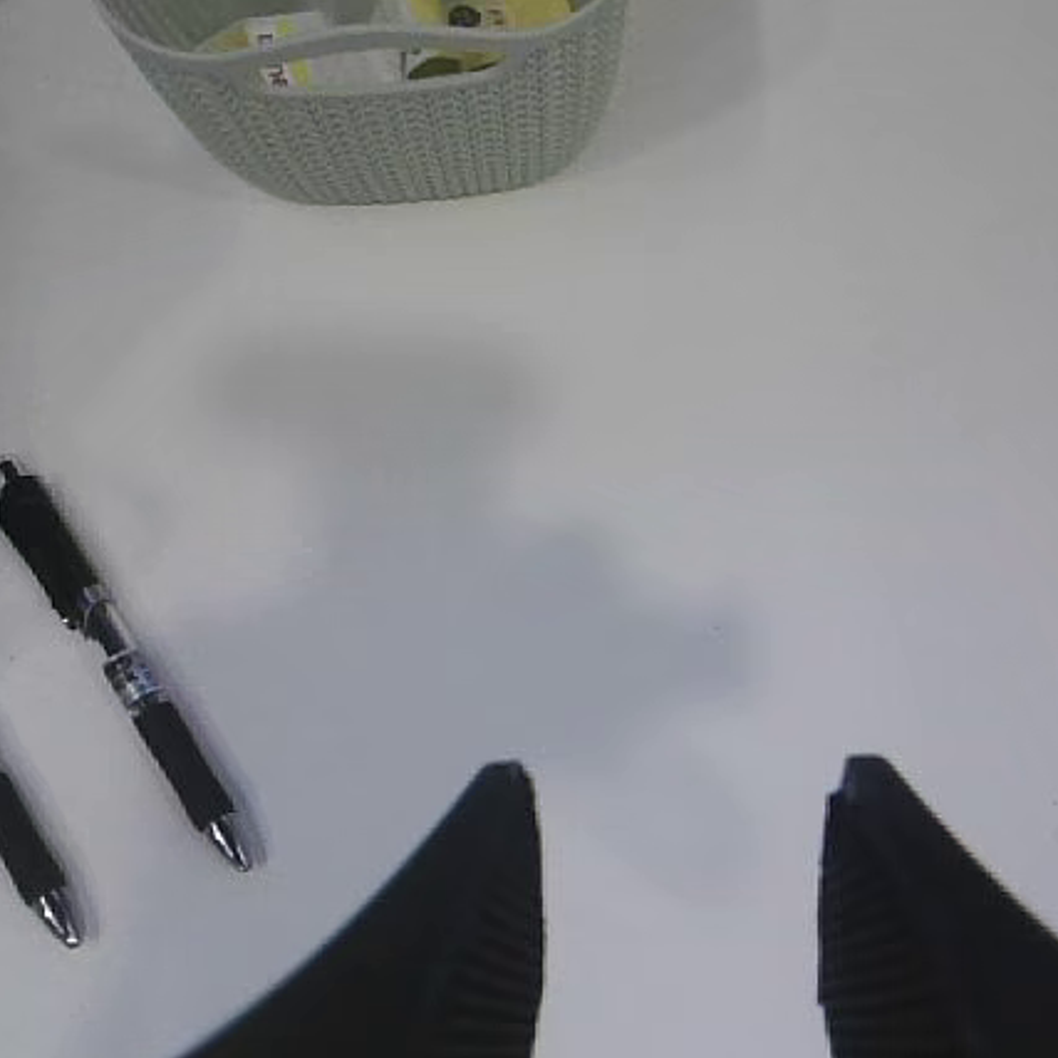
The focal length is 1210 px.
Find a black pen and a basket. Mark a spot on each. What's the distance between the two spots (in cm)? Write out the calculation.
Black pen: at (30, 519), depth ≈ 36.7 cm
Basket: at (489, 130), depth ≈ 36.9 cm
Gap in the image plane ≈ 18.0 cm
Depth gap = 36.9 - 36.7 = 0.2 cm
Total distance = √(gap in the image plane² + depth gap²) = √(18.0² + 0.2²) = 18.0 cm
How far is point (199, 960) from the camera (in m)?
0.341
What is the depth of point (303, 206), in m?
0.413
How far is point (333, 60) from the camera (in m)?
0.346
